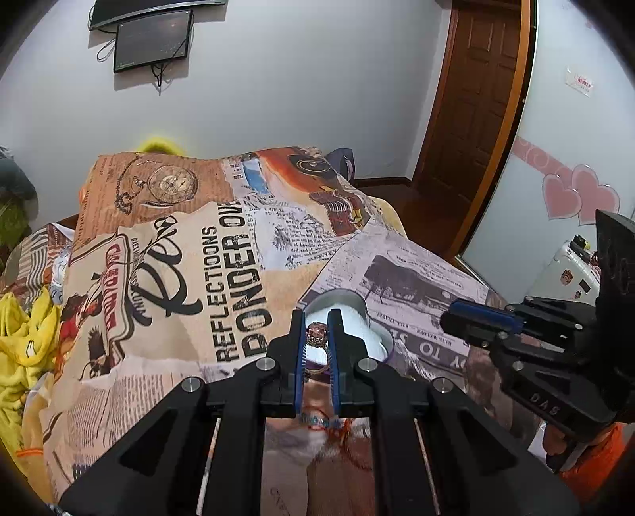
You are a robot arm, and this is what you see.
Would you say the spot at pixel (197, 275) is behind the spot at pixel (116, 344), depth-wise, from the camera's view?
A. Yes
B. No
A
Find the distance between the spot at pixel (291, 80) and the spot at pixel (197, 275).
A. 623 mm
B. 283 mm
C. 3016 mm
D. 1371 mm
D
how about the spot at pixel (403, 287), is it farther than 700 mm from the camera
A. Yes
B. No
B
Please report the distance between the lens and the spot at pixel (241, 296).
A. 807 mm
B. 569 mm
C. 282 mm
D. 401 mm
C
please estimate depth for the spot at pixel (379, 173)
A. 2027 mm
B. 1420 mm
A
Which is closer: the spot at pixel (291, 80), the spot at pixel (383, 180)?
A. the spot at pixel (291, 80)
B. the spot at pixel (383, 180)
A
